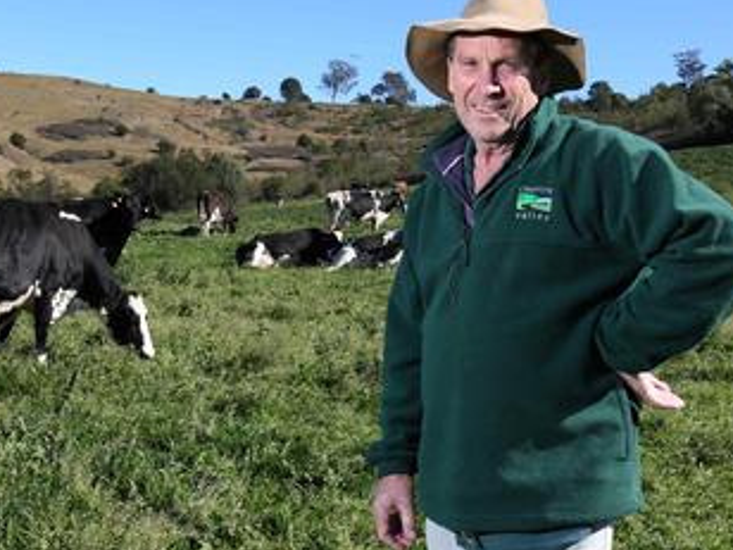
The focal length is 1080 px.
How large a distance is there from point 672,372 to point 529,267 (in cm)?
894

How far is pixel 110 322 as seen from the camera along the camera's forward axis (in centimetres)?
1151

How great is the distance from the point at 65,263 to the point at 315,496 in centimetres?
554

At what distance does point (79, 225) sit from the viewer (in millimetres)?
11784

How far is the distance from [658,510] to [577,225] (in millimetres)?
4747

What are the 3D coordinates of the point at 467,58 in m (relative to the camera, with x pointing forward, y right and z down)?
(2.78, 0.26, -0.56)

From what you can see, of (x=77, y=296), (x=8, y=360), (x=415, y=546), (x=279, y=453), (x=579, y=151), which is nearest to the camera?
(x=579, y=151)

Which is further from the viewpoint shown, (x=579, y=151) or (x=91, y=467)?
(x=91, y=467)

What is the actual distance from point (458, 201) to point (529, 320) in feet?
1.44

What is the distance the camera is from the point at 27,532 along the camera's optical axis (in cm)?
553

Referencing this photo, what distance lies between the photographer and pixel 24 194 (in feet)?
157

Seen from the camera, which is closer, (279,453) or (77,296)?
(279,453)

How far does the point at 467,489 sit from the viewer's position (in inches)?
105

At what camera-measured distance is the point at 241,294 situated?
17.8m

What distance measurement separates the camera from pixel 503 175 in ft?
8.82

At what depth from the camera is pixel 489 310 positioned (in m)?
2.65

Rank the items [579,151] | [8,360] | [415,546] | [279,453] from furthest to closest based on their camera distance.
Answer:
[8,360], [279,453], [415,546], [579,151]

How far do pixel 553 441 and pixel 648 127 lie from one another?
6336 cm

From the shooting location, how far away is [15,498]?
5788mm

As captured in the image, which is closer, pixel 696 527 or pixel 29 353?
pixel 696 527

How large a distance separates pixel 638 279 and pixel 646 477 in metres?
5.43

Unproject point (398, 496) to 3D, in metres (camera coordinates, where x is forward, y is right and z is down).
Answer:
(3.18, 0.09, 0.65)

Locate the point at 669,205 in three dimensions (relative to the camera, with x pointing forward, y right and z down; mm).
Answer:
(2335, 648, -148)
